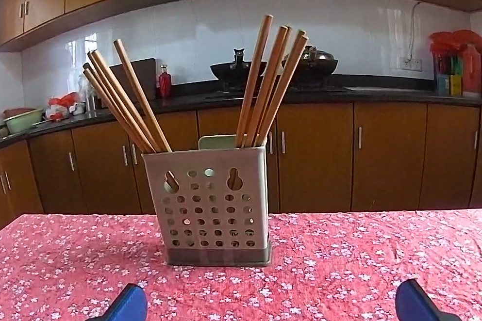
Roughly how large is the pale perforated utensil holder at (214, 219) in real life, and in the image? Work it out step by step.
Physical span: about 15.4 cm
Edge pixels: (203, 137), (210, 265)
Span in the image = sqrt((210 - 203)^2 + (265 - 137)^2) = 128 px
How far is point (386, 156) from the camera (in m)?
1.455
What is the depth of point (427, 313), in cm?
8.1
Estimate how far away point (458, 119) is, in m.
1.365
